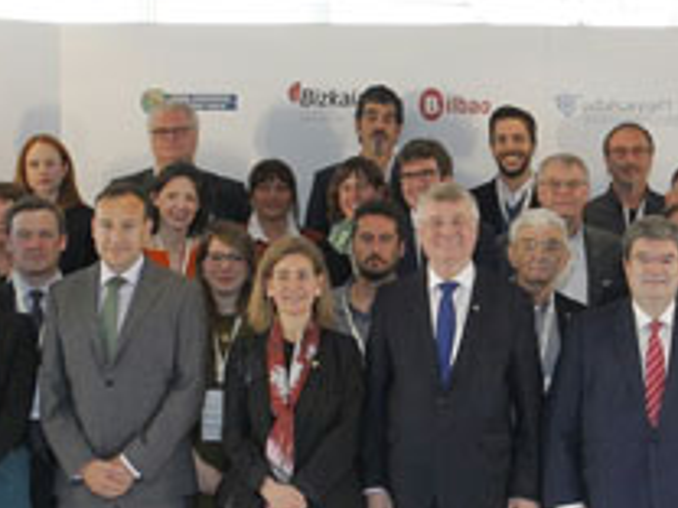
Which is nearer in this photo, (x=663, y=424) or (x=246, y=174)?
(x=663, y=424)

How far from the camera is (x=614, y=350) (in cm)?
506

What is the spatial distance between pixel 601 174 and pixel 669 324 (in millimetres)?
2736

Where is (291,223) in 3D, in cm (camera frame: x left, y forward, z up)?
(19, 718, 13)

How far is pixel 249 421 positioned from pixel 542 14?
633 centimetres

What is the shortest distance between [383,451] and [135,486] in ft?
2.49

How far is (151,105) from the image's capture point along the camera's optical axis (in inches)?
310

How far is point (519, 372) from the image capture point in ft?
16.7

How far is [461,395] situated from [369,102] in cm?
228

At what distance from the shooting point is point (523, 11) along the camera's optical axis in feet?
35.9

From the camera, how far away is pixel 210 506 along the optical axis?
18.4ft

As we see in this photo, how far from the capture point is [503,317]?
5090 millimetres

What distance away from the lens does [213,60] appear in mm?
7870

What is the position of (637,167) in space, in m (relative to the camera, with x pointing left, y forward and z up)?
(-1.16, 6.59, 0.34)

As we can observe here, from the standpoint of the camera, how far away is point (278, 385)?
5.19m

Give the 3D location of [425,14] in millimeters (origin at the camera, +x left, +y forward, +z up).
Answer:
(-600, 11810, 1640)

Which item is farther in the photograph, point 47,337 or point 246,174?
point 246,174

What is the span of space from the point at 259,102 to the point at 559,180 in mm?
2169

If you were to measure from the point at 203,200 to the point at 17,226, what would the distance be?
141 cm

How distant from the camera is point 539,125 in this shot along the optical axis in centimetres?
766
